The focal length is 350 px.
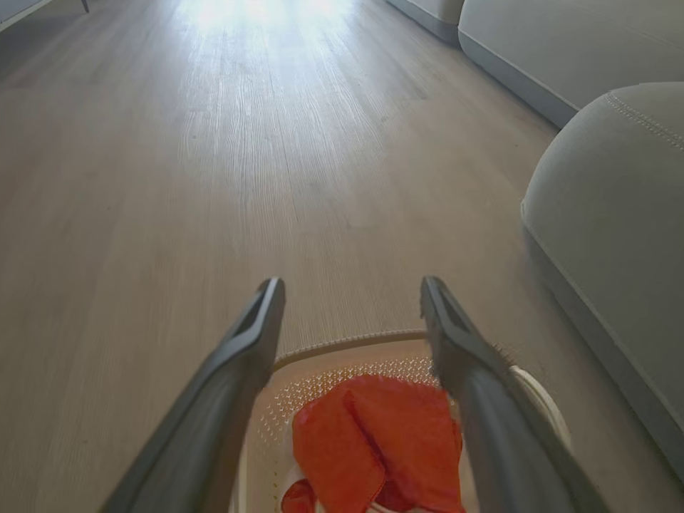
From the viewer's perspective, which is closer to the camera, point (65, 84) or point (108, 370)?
point (108, 370)

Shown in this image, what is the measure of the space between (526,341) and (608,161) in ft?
0.975

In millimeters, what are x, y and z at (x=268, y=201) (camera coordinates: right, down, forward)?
(-155, -116, 742)

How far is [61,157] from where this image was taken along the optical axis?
0.846m

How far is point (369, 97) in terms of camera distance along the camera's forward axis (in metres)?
1.111

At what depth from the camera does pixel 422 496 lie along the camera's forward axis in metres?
0.343

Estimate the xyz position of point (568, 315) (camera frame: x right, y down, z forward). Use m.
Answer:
(0.367, 0.097, 0.545)

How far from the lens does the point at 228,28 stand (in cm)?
159.1

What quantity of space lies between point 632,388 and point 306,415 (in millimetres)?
421

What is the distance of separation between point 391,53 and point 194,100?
0.826m

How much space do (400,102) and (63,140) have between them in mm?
939

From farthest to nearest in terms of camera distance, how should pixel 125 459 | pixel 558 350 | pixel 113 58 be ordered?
pixel 113 58 > pixel 558 350 > pixel 125 459

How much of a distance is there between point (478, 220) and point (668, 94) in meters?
0.388

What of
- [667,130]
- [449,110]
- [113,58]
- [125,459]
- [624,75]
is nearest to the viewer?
[667,130]

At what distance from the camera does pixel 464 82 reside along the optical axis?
4.012 feet

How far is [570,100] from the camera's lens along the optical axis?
887 mm

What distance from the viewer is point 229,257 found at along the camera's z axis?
636 millimetres

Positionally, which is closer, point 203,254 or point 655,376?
point 655,376

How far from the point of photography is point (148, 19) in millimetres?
1673

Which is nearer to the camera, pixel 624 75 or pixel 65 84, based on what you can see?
pixel 624 75

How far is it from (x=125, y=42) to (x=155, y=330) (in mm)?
1477

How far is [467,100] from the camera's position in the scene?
3.682 ft

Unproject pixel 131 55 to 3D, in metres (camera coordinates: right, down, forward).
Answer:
(-0.804, -0.769, 1.322)
